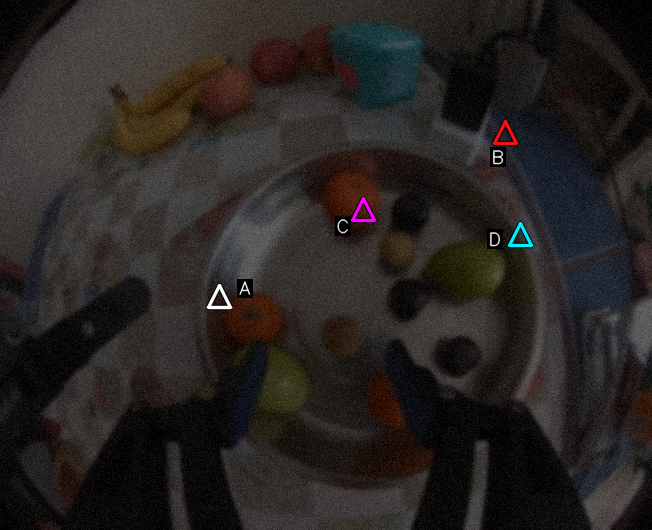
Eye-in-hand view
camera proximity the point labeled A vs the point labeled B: point labeled A
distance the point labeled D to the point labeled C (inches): 4.5
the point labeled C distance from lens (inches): 6.4
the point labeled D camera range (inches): 5.1
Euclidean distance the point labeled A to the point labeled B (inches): 13.1
